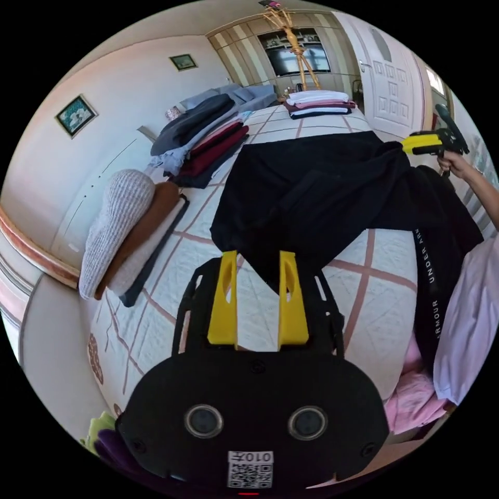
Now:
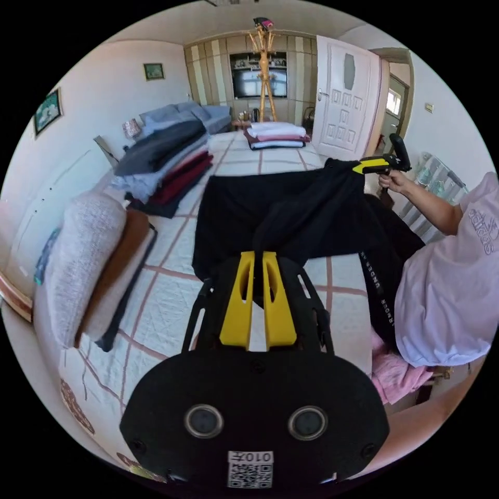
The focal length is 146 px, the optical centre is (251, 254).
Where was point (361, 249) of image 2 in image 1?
[415, 226]
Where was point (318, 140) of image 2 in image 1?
[371, 114]
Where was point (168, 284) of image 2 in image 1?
[188, 247]
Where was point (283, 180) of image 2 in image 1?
[321, 142]
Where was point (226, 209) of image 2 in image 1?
[254, 174]
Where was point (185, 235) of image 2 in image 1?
[212, 202]
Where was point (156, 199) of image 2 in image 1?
[187, 171]
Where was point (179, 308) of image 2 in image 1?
[192, 271]
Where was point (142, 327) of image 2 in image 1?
[160, 287]
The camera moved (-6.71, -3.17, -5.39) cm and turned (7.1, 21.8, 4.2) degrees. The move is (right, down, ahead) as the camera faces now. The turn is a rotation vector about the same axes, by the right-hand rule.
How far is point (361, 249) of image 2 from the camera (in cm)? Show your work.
Match in image 1: (415, 226)
Lens distortion: too large to triangulate
Depth ≈ 32.4 cm
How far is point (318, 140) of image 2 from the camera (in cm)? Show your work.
Match in image 1: (371, 114)
Lens distortion: too large to triangulate
Depth ≈ 175.0 cm
